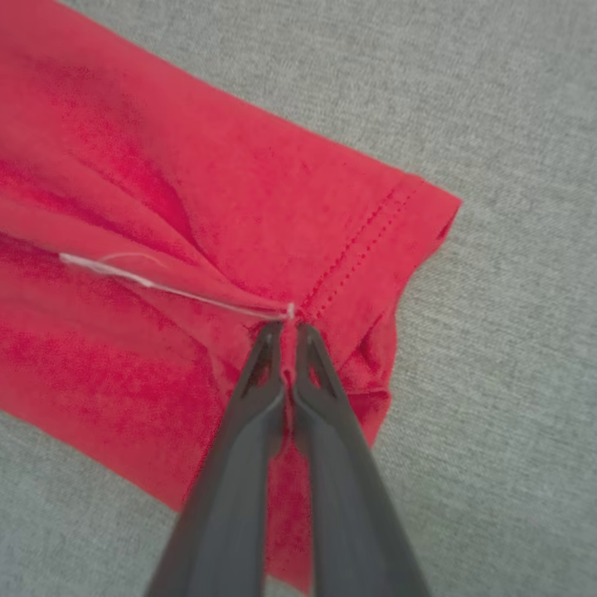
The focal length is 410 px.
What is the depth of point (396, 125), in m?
0.131
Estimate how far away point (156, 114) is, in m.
0.124
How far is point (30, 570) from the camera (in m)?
0.136
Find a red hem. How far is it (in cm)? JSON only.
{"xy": [356, 249], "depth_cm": 11.4}
